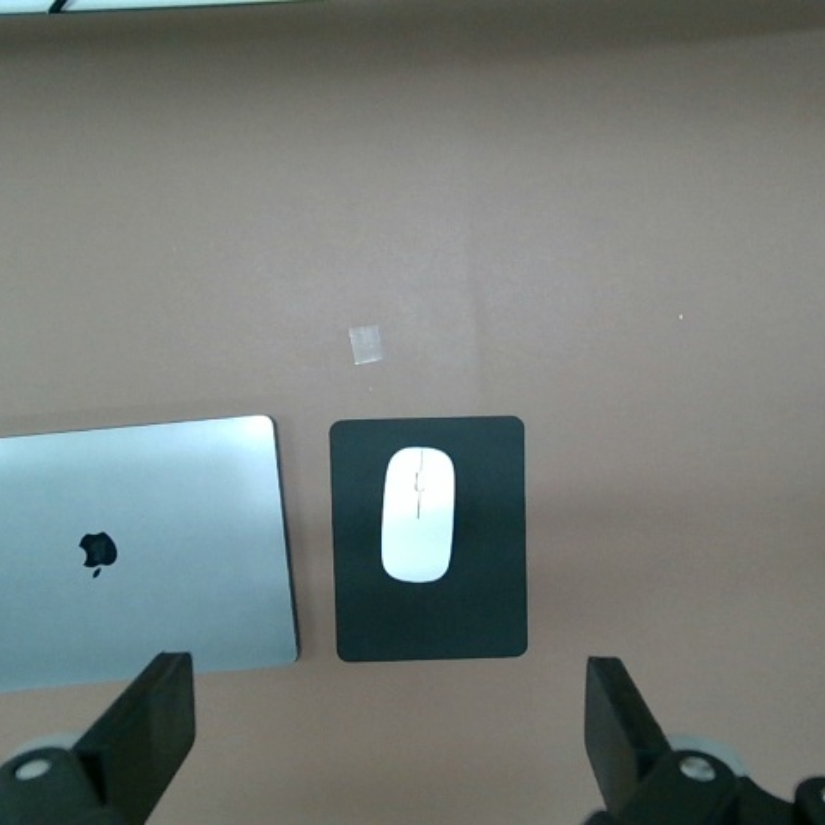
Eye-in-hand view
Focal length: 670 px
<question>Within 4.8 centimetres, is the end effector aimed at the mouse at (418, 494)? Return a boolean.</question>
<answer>true</answer>
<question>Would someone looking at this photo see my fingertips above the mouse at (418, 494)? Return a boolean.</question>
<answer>False.</answer>
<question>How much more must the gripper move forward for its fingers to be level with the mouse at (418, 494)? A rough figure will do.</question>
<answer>Still 38 centimetres.</answer>
